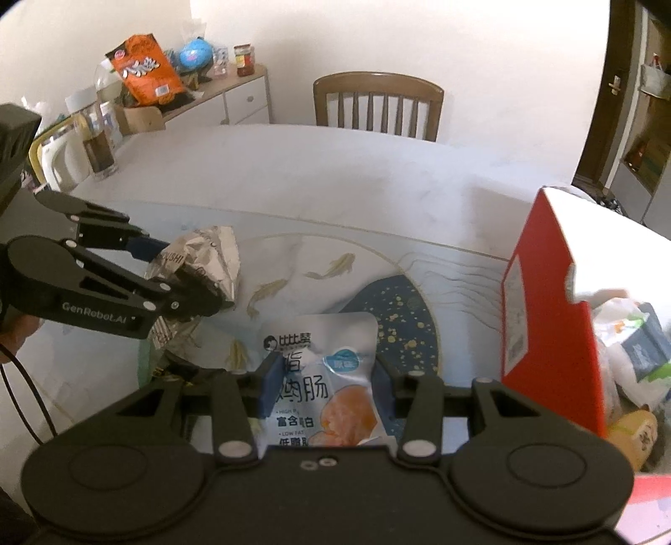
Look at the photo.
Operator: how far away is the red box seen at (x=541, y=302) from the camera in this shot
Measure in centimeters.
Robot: Around 16.8 cm
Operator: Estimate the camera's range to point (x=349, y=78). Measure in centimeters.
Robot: Around 89.3 cm
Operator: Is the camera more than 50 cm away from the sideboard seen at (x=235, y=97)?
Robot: Yes
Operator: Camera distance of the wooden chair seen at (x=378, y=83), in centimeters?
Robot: Around 90.3 cm
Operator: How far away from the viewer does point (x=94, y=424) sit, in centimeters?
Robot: Around 5.2 cm
